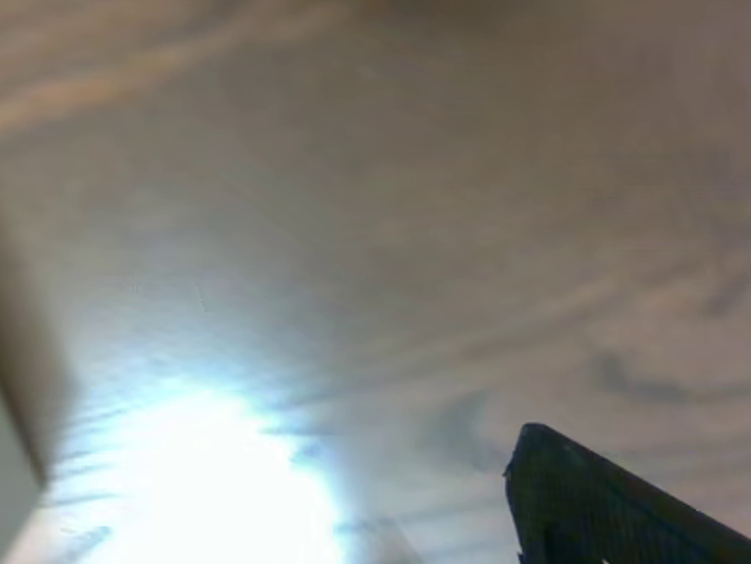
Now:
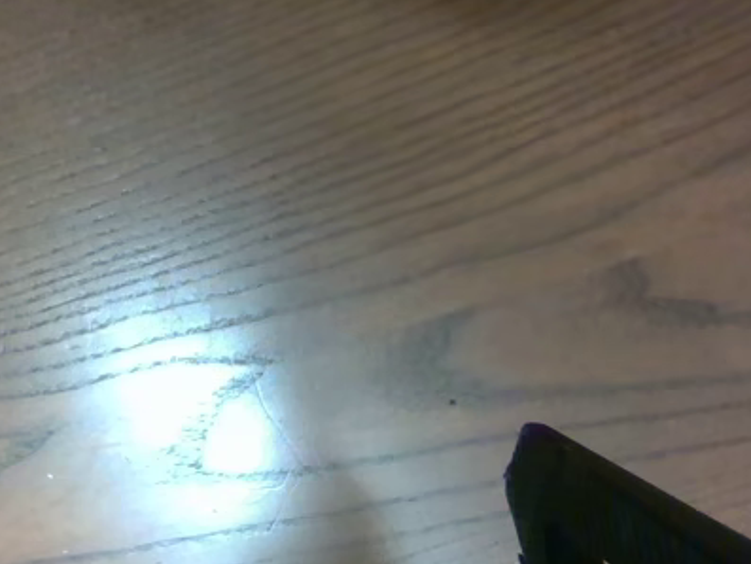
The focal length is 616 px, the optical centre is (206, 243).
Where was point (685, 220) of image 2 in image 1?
[645, 321]
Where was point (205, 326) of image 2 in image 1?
[280, 406]
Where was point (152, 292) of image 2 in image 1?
[241, 378]
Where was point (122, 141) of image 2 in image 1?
[221, 265]
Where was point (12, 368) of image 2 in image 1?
[129, 438]
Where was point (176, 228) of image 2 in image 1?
[260, 328]
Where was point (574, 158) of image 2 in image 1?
[554, 275]
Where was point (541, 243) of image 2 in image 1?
[536, 339]
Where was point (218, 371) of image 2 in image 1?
[291, 440]
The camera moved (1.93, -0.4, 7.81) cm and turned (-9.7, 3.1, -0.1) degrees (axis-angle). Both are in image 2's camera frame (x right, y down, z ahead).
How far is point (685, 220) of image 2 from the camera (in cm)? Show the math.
In image 1: (645, 321)
Lens distortion: small
Corrected for the turn = (645, 321) rotated by (9.7, -3.1, 0.1) degrees = (594, 216)
Shift in x = 594 - 685 = -91 px
Pixels from centre = 594 - 206 = 388 px
Depth = (focal length * move right - pixels from centre * move ahead) / shift = (616 * 1.93 - 388 * 7.81) / (-91) = (1188.88 - 3030.28) / (-91) = -1841.4 / (-91) = 20.2 cm
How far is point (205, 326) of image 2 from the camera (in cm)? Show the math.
In image 1: (280, 406)
Lens distortion: small
Corrected for the turn = (280, 406) rotated by (9.7, -3.1, 0.1) degrees = (244, 298)
Shift in x = 244 - 205 = 39 px
Pixels from centre = 244 - 206 = 38 px
Depth = (focal length * move right - pixels from centre * move ahead) / shift = (616 * 1.93 - 38 * 7.81) / 39 = (1188.88 - 296.78) / 39 = 892.1 / 39 = 22.9 cm
